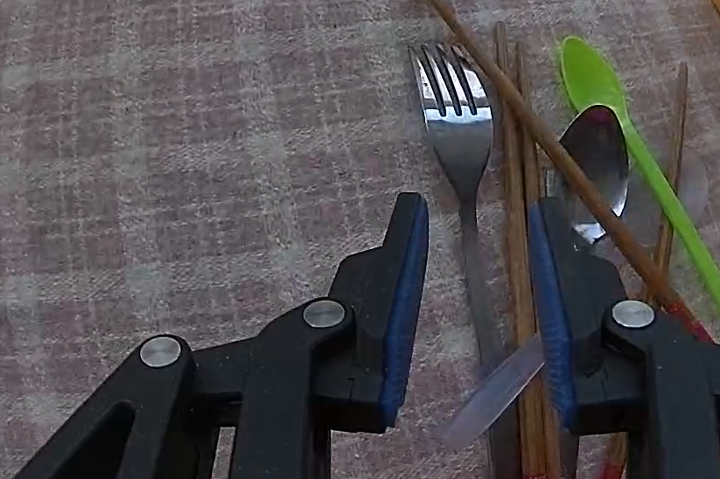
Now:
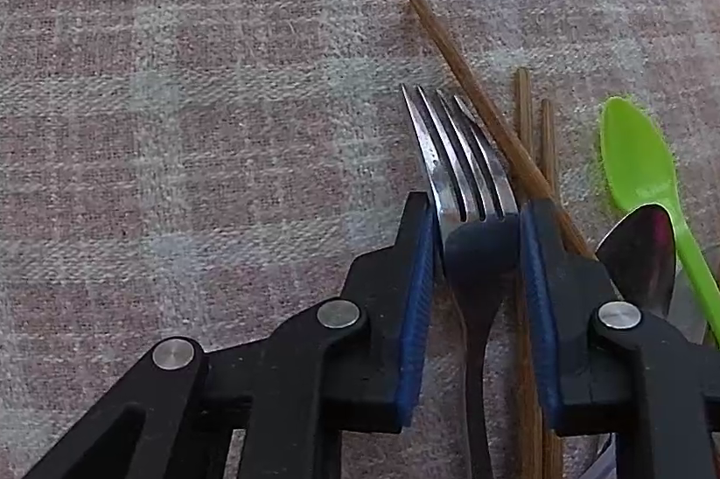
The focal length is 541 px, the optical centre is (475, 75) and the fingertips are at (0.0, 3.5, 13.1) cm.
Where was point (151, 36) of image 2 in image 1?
[246, 14]
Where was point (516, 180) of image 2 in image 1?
[496, 90]
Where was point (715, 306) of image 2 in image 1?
[666, 196]
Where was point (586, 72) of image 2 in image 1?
[550, 24]
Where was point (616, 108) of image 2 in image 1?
[572, 45]
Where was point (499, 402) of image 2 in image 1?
[496, 249]
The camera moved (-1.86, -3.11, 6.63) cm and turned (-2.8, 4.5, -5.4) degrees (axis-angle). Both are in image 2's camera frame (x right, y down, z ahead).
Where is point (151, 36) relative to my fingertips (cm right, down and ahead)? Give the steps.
Same point in image 1: (246, 14)
Lens distortion: large, but it has little effect on this depth
Corrected for the turn = (246, 14) rotated by (2.8, -4.5, 5.4) degrees = (201, -40)
Parallax in y = -40 - 36 = -76 px
Pixels from centre = -40 - 75 = -115 px
Depth = (focal length × move down - pixels from centre × move ahead) / parallax = (541 × (-3.11) - (-115) × 6.63) / (-76) = (-1682.51 - (-762.45)) / (-76) = -920.06 / (-76) = 12.1 cm
Right of the camera ≈ -8.3 cm
Down from the camera ≈ -1.0 cm
Offset = (right, down, depth) - fingertips = (-8.3, -1.0, 12.1) - (0.0, 3.5, 13.1) = (-8.3, -4.5, -1.0) cm
Is that point where the fingertips would close? no
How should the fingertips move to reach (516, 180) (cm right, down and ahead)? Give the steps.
Same point in image 1: (496, 90)
Lens distortion: small
Corrected for the turn = (496, 90) rotated by (2.8, -4.5, 5.4) degrees = (453, 63)
Parallax in y = 63 - 180 = -117 px
Pixels from centre = 63 - 75 = -12 px
Depth = (focal length × move down - pixels from centre × move ahead) / parallax = (541 × (-3.11) - (-12) × 6.63) / (-117) = (-1682.51 - (-79.56)) / (-117) = -1602.95 / (-117) = 13.7 cm
Right of the camera = (x - centre x) × depth / focal length = (516 - 475) × 13.7 / 541 = 1.0 cm
Down from the camera = (y - centre y) × depth / focal length = (180 - 75) × 13.7 / 541 = 2.7 cm
Offset = (right, down, depth) - fingertips = (1.0, 2.7, 13.7) - (0.0, 3.5, 13.1) = (1.0, -0.8, 0.6) cm
Is that point where the fingertips would close? maybe
